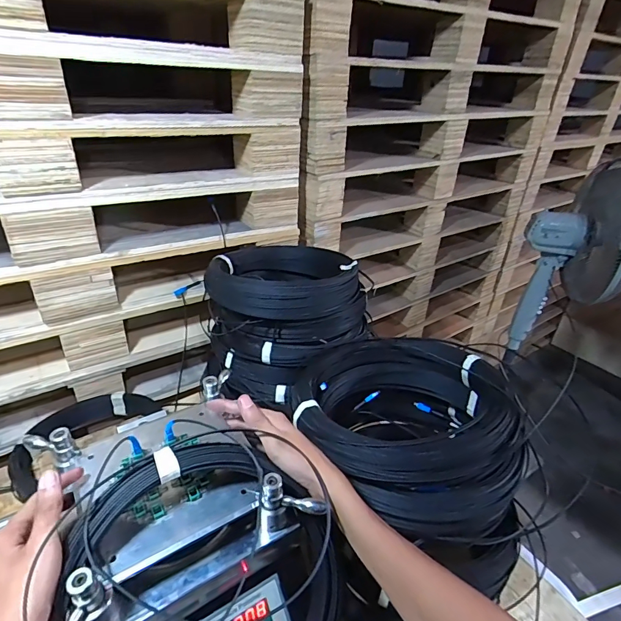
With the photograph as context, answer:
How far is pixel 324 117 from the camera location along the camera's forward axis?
0.915 m

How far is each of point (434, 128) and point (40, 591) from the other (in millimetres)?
1236

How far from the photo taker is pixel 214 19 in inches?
41.20

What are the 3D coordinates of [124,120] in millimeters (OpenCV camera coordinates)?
(-333, -340, 719)

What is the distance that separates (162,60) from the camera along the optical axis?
0.702 m

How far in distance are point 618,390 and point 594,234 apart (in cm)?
157.5

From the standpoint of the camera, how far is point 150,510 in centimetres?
40.1

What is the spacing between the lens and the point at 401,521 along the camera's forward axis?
0.479 m

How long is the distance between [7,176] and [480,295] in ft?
5.399

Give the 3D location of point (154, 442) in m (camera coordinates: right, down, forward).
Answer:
(-0.189, 0.159, 0.486)

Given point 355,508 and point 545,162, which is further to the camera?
point 545,162

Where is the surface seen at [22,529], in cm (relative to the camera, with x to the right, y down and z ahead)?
(-25.3, 19.2, 35.2)

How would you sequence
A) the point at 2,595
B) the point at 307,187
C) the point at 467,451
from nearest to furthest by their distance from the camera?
1. the point at 2,595
2. the point at 467,451
3. the point at 307,187

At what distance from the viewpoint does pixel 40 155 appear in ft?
2.180

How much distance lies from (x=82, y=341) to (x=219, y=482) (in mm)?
565

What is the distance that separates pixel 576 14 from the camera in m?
1.179

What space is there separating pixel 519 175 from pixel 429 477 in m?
1.301

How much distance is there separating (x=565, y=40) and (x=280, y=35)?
0.957 meters

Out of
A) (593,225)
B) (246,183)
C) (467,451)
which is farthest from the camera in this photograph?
(593,225)

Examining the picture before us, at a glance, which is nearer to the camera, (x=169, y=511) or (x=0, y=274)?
(x=169, y=511)

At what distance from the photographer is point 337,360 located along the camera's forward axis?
2.217ft

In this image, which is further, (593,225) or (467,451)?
(593,225)

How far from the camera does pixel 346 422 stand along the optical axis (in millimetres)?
773
